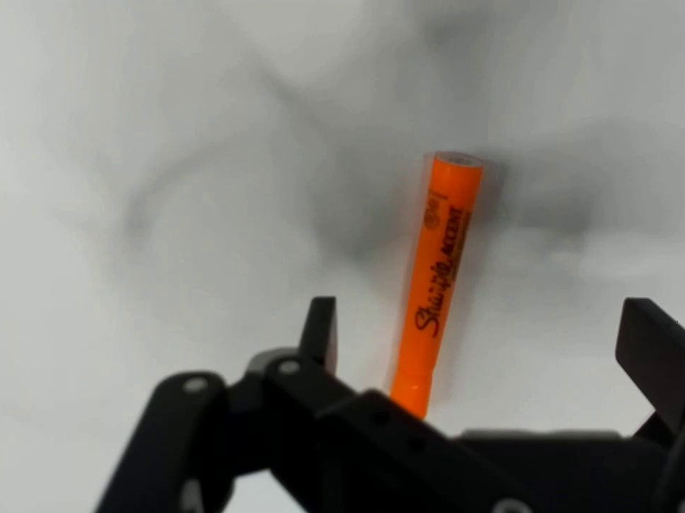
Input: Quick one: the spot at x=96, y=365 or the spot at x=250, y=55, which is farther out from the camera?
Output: spot at x=96, y=365
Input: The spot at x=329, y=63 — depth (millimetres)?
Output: 186
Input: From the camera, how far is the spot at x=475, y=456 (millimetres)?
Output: 78
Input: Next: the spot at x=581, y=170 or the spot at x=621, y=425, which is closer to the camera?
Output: spot at x=581, y=170
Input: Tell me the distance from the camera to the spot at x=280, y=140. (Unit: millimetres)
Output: 199
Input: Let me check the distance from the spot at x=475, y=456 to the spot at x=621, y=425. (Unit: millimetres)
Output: 196
